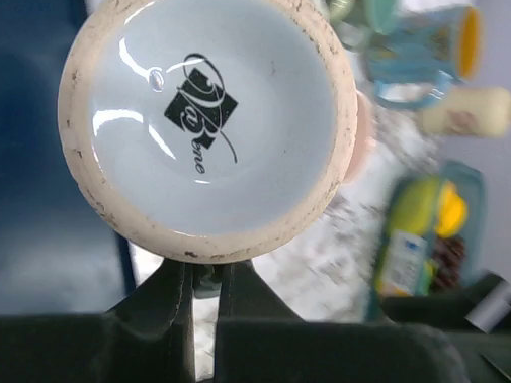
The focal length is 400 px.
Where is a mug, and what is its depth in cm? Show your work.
Location: (434, 46)
Endpoints: (418, 13), (436, 102)
Span in pixels = √((436 - 418)² + (102 - 13)²) = 91 px
Actual span ≈ 10.8 cm
Distance from the camera = focal length · actual span / span in pixels = 400 · 10.8 / 91 = 47.5 cm
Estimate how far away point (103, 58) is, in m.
0.084
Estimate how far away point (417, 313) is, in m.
0.344
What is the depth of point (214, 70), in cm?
9.0
